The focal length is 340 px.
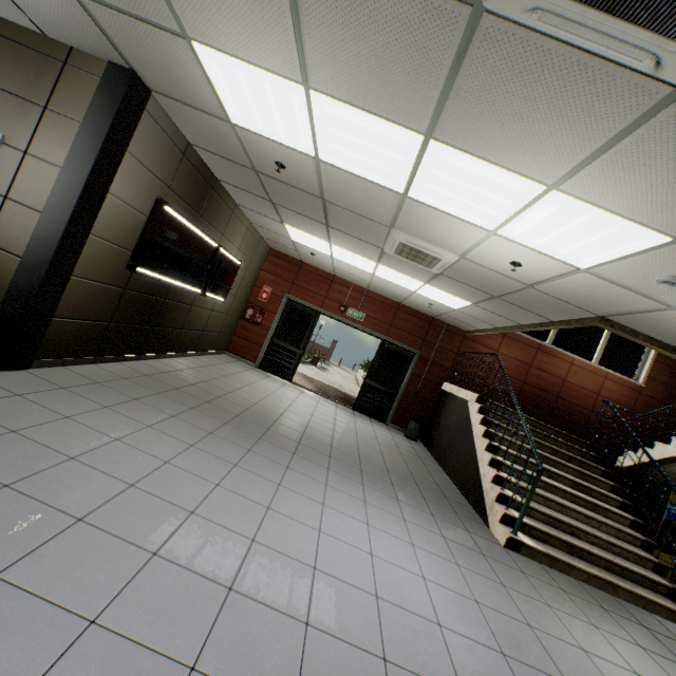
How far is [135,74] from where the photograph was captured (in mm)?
3416

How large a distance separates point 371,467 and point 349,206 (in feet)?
12.7

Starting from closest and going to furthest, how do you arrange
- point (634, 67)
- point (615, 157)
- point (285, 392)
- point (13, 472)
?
1. point (634, 67)
2. point (615, 157)
3. point (13, 472)
4. point (285, 392)

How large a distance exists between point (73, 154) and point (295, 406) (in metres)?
5.26

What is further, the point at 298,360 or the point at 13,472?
the point at 298,360

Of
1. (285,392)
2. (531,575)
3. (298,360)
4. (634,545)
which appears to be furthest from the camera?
(298,360)

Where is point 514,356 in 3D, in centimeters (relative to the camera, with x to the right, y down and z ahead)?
(493, 52, 942)

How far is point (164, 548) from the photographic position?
6.89 ft

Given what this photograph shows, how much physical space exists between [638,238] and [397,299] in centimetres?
655

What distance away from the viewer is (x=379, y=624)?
224cm

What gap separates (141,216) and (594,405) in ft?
37.3

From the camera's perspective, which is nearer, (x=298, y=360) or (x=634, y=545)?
(x=634, y=545)

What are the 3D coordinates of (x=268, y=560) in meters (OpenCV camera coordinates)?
(-0.49, 1.57, 2.38)

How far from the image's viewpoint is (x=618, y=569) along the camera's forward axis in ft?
15.4

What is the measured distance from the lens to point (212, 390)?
18.9 feet

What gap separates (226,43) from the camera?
2482 millimetres

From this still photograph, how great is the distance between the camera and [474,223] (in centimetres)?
349

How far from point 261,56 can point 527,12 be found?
1.82 metres

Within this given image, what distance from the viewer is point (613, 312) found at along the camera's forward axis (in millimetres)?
4168

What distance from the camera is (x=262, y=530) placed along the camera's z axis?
267cm

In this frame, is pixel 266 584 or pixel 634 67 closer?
pixel 634 67

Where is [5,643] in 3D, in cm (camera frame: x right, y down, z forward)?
(-131, 120, 133)

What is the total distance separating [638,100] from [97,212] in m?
4.55
